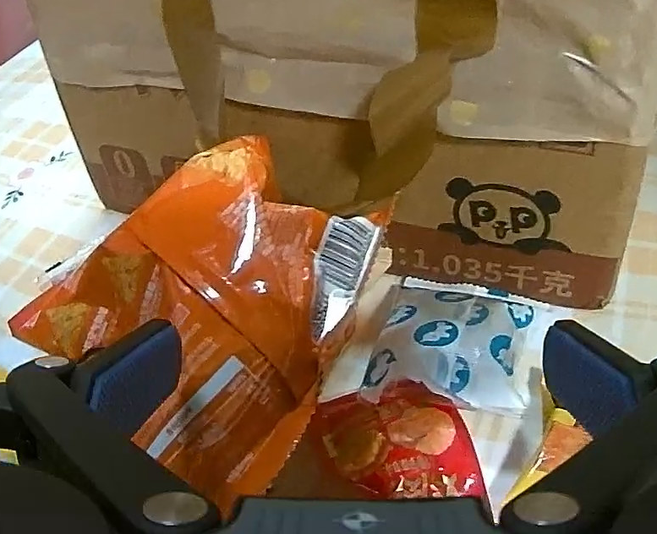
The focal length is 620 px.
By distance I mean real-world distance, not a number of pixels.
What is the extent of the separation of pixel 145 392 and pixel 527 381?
0.175m

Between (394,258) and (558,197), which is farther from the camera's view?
(394,258)

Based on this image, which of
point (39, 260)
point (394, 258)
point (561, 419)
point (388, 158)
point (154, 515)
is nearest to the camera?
point (154, 515)

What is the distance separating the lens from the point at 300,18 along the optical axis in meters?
0.216

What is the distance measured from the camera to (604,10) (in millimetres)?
170

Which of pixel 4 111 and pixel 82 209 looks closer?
pixel 82 209

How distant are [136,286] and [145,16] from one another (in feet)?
0.410

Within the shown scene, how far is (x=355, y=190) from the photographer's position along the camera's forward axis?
0.261 meters

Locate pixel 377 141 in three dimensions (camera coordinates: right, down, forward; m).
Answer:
(0.018, -0.047, 0.235)

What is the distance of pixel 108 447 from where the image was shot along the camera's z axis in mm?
73

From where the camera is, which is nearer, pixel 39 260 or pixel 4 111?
pixel 39 260

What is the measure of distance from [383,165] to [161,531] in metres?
0.200

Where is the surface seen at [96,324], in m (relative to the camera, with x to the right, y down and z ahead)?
(-0.077, 0.021, 0.202)

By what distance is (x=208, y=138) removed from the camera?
278 mm

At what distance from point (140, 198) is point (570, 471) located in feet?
1.020

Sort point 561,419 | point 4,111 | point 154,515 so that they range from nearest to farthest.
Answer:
point 154,515 → point 561,419 → point 4,111

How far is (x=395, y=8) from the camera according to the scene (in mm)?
199

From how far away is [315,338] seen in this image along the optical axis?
179 mm

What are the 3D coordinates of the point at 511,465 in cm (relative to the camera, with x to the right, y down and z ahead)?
(6.6, 7.6, 22.0)

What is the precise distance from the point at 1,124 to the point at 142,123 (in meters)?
0.263

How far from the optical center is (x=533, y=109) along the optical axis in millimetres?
204

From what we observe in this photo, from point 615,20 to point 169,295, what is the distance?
0.160m

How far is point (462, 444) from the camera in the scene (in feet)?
0.727
